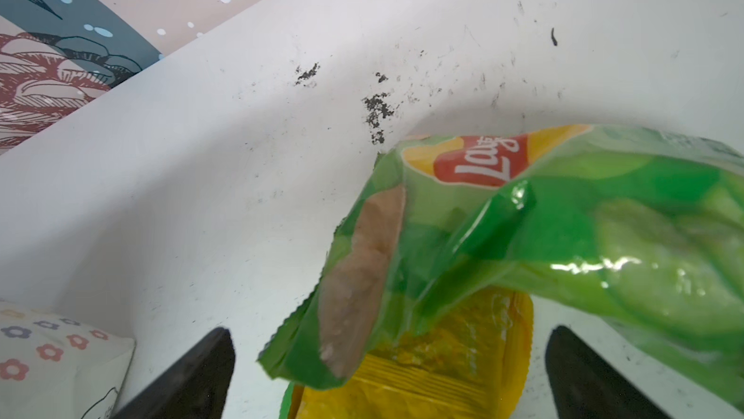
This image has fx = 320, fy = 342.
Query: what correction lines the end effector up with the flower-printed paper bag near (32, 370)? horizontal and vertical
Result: Shift it 22.6 cm to the left and 11.0 cm down.
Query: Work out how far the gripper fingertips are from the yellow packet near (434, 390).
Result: The gap is 6.5 cm.
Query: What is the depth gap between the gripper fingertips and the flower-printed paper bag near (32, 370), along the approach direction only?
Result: 5.9 cm ahead.
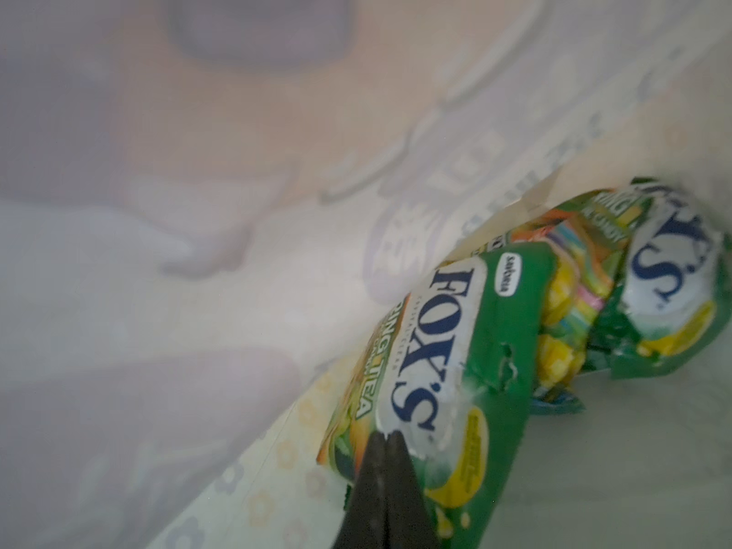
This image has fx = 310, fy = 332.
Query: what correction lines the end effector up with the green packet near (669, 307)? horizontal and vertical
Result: Shift it 11.8 cm to the right and 1.8 cm up.
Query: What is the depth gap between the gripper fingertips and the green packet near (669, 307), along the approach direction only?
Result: 4.7 cm ahead.
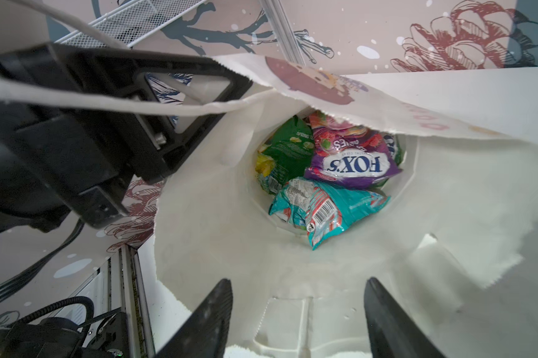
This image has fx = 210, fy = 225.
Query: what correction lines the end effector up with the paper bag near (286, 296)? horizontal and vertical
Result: Shift it 1.2 cm to the left and 9.5 cm down.
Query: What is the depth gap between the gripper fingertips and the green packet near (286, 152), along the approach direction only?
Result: 23.4 cm ahead.
